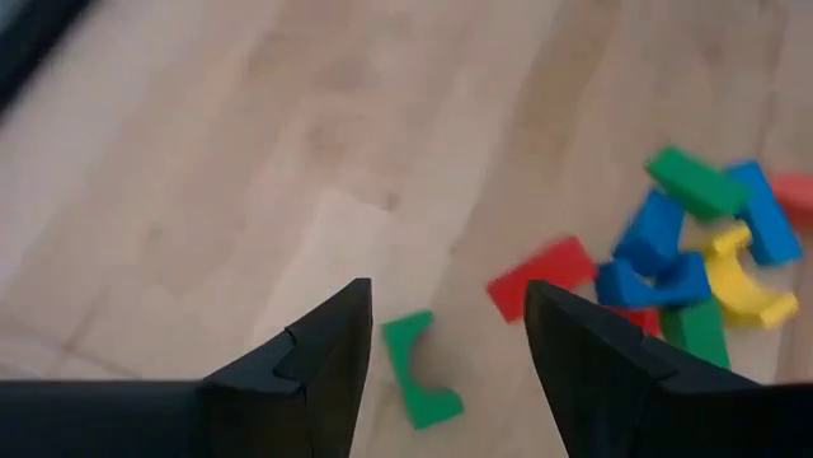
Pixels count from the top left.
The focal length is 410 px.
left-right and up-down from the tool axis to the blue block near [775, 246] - 24.5 centimetres right, 5.0 centimetres down
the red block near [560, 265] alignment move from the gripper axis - 8.5 centimetres right, 5.2 centimetres down
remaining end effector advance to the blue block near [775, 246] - 16.9 centimetres
